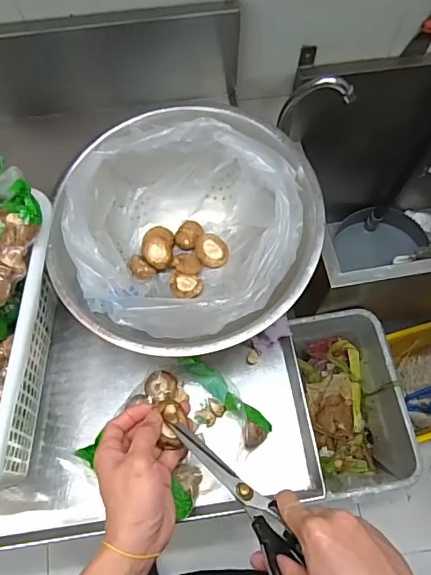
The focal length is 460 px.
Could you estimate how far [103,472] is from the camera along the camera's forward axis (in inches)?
16.41

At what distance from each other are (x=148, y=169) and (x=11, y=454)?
42.1cm

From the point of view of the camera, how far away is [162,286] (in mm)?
681

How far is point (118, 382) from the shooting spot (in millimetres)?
622

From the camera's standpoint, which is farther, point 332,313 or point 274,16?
point 332,313

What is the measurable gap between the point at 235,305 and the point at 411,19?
69.2 cm

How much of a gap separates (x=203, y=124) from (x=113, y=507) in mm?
438

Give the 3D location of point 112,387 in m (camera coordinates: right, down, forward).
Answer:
(-0.142, 0.140, 0.622)

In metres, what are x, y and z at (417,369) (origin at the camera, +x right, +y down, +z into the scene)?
(0.583, 0.240, 1.327)

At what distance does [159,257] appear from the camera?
0.66m

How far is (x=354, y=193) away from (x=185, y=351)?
0.89m

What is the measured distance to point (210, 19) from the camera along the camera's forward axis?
77.8 cm

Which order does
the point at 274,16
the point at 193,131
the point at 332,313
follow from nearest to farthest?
1. the point at 193,131
2. the point at 274,16
3. the point at 332,313

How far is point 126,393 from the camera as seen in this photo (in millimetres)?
609

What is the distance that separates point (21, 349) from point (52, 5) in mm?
519

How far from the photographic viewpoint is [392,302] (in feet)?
4.64

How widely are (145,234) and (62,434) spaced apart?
30.4 centimetres

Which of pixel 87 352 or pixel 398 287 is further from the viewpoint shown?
pixel 398 287

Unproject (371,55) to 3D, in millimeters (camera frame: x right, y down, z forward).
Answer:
(291, -429, 896)

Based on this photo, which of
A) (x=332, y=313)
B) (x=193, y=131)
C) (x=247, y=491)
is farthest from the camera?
(x=332, y=313)

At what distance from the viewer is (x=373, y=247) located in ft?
4.23

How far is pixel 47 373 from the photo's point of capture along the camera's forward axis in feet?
2.06

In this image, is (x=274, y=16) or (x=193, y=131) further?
(x=274, y=16)
